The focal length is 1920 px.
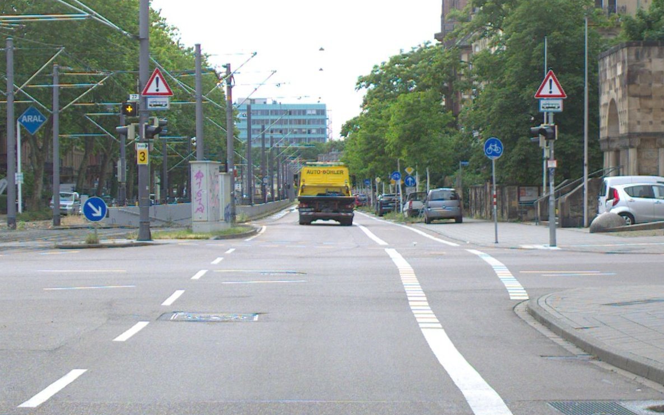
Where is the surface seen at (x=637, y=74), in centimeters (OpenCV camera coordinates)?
(1169, -504, 7364)

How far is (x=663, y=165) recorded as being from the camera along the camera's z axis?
72.2 metres

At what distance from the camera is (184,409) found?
1298cm

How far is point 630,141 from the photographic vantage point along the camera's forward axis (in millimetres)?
77080

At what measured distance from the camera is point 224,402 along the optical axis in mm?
13356

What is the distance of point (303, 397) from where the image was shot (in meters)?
13.9

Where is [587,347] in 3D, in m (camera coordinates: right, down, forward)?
(2.59, 1.41, 19.49)

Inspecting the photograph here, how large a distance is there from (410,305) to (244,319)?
3.35m

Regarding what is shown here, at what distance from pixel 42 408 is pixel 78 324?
26.9 ft

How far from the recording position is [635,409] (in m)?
13.0

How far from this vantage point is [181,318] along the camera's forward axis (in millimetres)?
22266

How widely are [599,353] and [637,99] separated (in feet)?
184

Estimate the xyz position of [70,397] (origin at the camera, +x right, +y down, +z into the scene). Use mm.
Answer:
(-1858, 1340, 13674)

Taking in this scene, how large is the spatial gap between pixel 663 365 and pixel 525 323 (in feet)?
21.1

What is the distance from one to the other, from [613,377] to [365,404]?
3.09 meters

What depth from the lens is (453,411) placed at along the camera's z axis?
42.2 feet

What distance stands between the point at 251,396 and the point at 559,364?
4231 mm

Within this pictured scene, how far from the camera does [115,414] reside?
41.3ft
